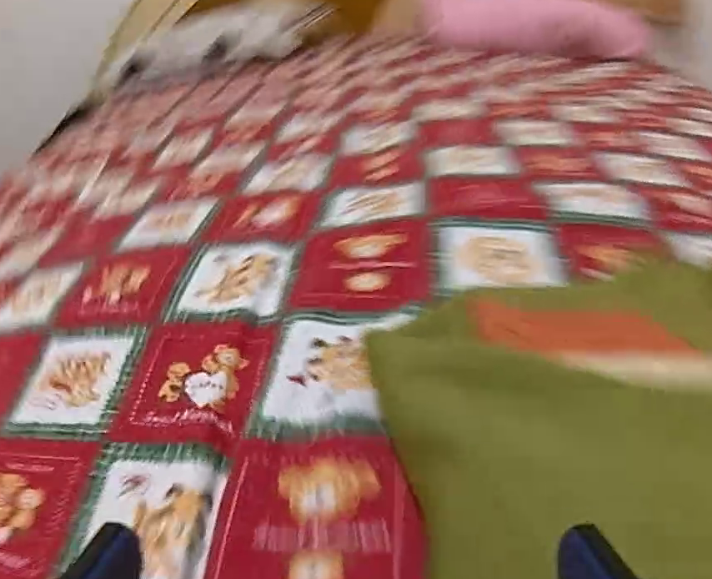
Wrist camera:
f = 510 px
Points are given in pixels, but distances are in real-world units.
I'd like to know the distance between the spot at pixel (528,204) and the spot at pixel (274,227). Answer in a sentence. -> Measured in 3D, the distance from the spot at pixel (528,204) to the spot at pixel (274,227) is 22.4 cm.
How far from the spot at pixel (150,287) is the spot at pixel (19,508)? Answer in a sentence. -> As the crow flies, the spot at pixel (19,508) to the spot at pixel (150,287) is 20.6 cm.
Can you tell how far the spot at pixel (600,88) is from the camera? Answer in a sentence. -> From the look of it, the spot at pixel (600,88) is 89.6 cm from the camera.
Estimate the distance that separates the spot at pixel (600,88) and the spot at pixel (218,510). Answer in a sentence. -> The spot at pixel (600,88) and the spot at pixel (218,510) sit about 102.0 cm from each other.
